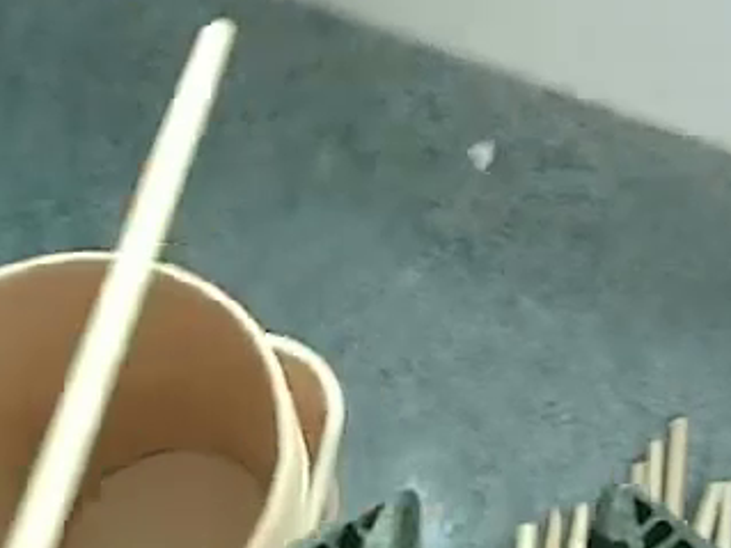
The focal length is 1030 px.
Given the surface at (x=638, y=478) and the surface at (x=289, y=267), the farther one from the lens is the surface at (x=289, y=267).
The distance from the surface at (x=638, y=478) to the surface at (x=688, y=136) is 17.3 centimetres.
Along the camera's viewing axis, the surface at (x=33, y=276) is 19.3 centimetres out.
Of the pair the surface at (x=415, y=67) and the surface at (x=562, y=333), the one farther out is the surface at (x=415, y=67).
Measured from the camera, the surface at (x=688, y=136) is 46.4 centimetres away.
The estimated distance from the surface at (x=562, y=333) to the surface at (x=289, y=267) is 11.5 centimetres.
